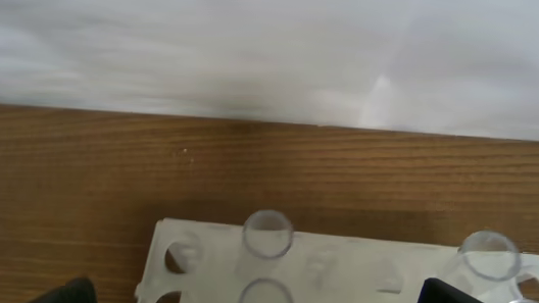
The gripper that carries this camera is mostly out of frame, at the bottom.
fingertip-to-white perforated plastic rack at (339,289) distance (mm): 56
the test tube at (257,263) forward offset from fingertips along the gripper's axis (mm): 41
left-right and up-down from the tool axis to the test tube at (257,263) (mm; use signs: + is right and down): (-1, 24)
